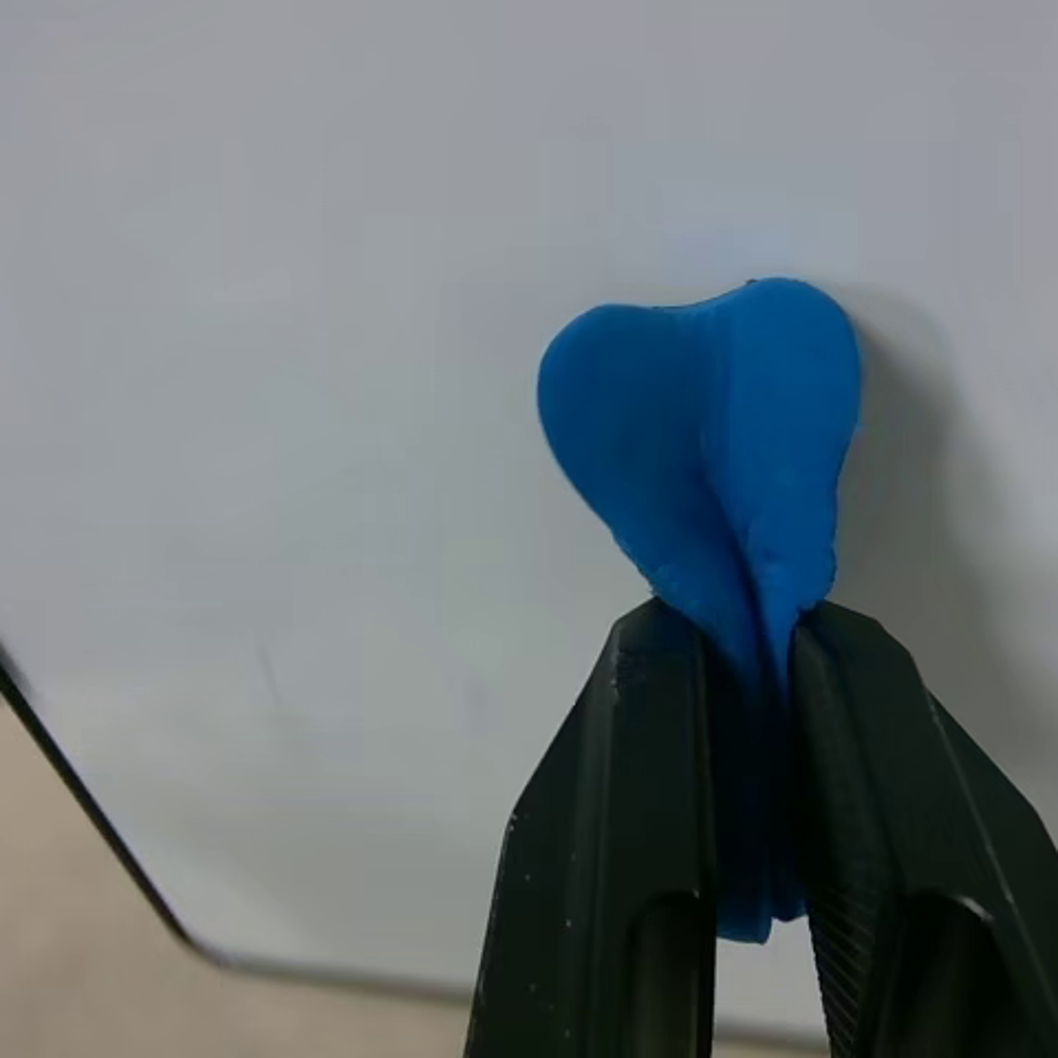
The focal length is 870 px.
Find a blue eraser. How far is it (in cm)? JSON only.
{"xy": [697, 419], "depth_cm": 9.2}
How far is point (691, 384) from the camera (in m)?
0.092
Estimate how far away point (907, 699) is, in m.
0.072
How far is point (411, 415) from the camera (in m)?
0.117
